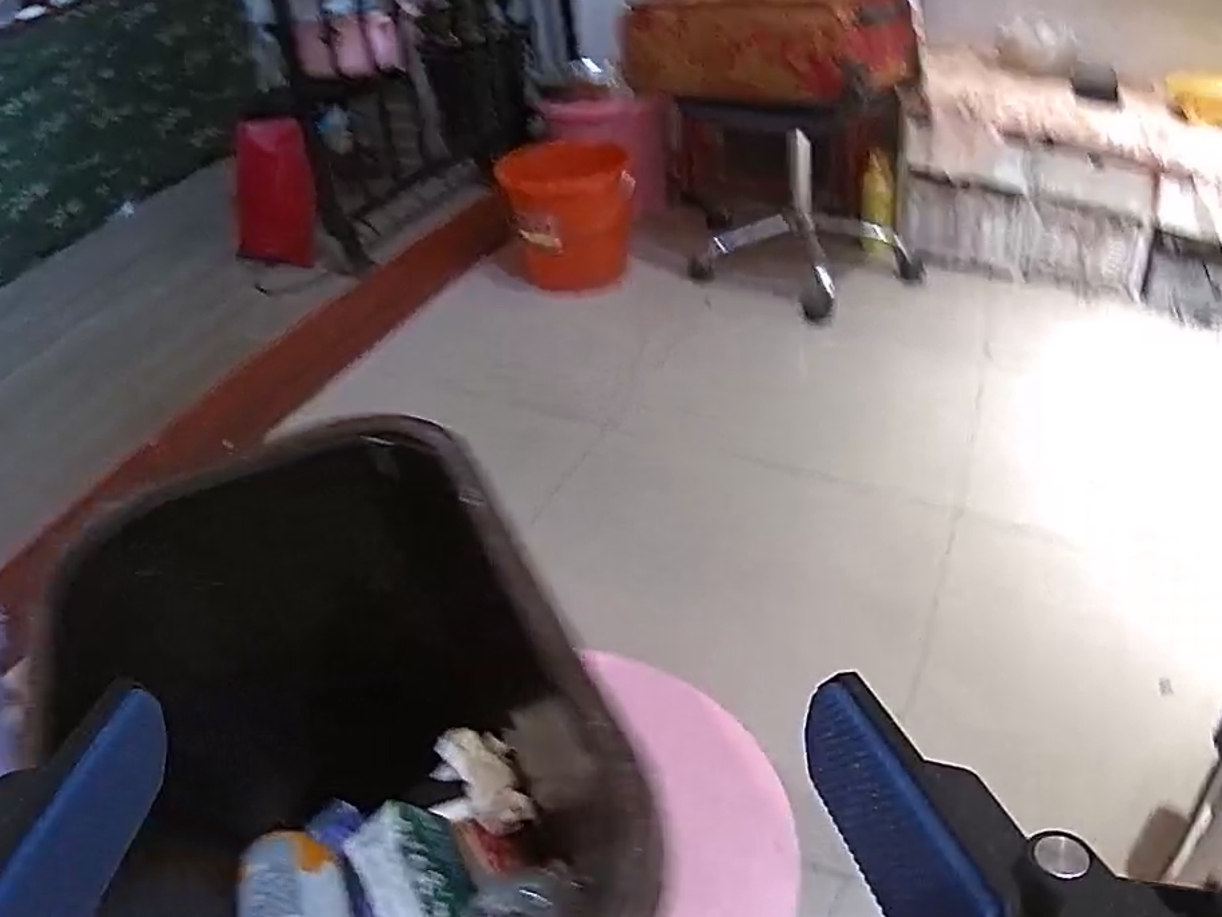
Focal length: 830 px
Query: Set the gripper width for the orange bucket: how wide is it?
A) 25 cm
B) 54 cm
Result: A) 25 cm
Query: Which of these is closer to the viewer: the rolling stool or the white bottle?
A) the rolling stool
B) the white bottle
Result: B) the white bottle
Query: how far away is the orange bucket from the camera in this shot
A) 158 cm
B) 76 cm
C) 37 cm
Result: A) 158 cm
